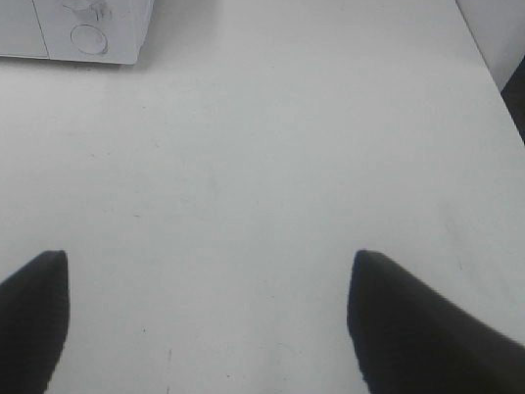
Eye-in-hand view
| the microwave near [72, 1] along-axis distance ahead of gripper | 0.37 metres |
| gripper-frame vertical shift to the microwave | 0.05 metres up |
